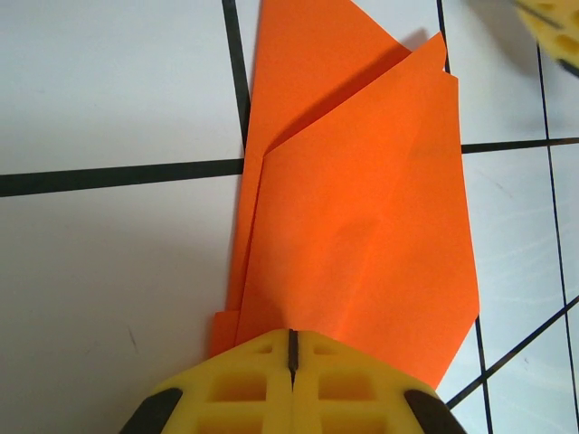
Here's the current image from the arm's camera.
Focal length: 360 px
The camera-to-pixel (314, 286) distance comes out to 10.1 cm.
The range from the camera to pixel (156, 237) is 7.9 cm.
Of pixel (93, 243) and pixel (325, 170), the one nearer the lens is pixel (93, 243).
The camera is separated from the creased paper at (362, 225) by 11.3 cm.
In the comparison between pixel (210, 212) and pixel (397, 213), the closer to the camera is pixel (210, 212).
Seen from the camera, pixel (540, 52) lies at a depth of 20.6 cm.
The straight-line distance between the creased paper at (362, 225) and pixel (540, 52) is 18.3 cm.
